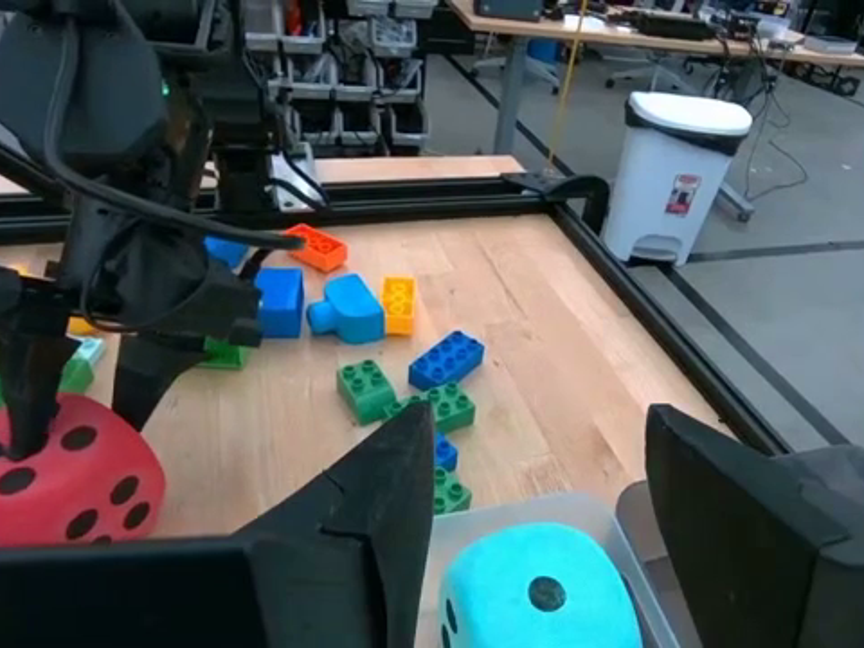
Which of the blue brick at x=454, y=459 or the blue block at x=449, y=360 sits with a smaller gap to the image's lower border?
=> the blue brick
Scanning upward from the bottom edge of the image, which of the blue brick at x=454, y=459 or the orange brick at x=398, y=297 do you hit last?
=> the orange brick
